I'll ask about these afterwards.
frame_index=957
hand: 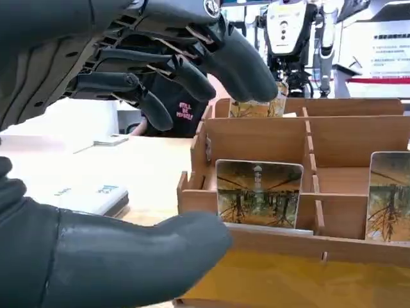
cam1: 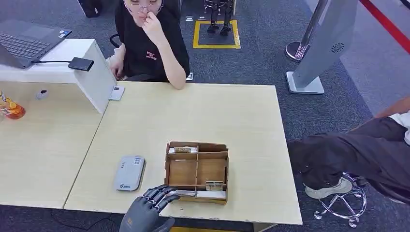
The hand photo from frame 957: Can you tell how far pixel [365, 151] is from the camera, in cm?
28
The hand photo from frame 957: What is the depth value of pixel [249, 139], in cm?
29
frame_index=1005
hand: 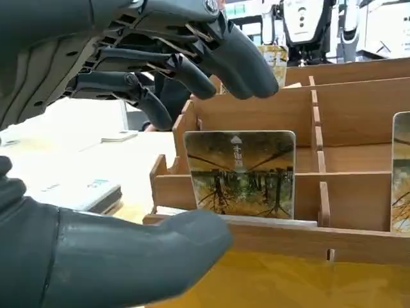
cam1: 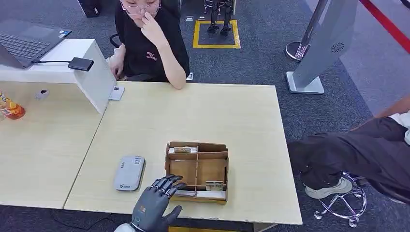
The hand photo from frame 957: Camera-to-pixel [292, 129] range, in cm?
28
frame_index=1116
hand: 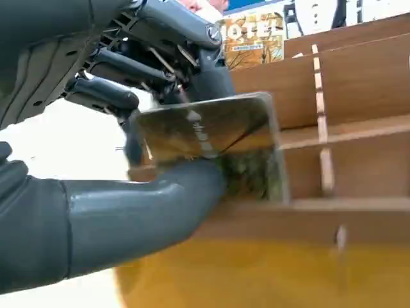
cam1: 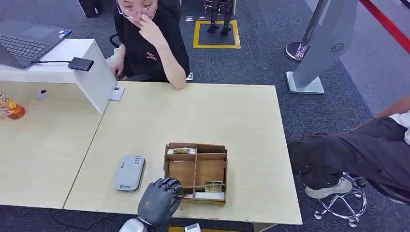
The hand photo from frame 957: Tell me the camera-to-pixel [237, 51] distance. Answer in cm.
14
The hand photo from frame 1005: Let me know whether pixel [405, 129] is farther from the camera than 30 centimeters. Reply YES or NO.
NO
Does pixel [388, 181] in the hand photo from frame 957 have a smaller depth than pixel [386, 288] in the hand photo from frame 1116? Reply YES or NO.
NO
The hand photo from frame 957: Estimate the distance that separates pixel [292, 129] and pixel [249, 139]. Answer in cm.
4
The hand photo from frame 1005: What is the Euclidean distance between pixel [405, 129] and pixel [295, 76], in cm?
13
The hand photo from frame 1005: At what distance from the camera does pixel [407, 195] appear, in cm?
14
